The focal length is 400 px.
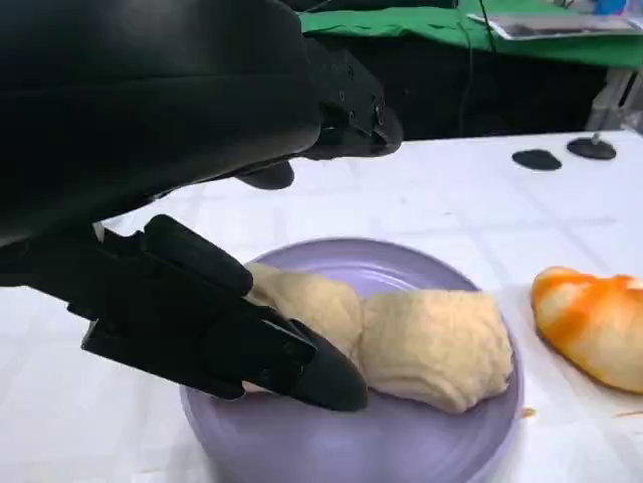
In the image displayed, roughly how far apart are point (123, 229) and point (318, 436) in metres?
0.289

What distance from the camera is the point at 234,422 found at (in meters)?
0.213

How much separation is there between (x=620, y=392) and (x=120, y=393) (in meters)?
0.301

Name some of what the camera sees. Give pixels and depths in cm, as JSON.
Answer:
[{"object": "plate", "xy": [402, 454], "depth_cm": 20.1}, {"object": "towel", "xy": [432, 347], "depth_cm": 20.2}]

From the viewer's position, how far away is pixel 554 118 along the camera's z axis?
77.2 centimetres

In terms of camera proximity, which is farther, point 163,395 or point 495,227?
point 495,227

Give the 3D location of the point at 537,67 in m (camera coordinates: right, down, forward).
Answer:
(0.389, -0.325, 0.725)

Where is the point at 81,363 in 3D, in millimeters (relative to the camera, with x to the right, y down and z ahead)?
(-162, 80, 258)

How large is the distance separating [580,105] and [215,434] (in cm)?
86.3

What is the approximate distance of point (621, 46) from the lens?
2.295ft

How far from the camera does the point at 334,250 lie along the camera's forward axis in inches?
12.34

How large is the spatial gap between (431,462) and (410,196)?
28.3cm

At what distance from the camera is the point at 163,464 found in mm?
206

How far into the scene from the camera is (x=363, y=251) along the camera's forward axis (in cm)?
31.1

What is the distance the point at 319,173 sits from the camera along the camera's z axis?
47.3 centimetres

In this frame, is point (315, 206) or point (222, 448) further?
point (315, 206)

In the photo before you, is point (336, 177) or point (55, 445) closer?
point (55, 445)

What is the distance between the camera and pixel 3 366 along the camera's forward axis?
257 millimetres
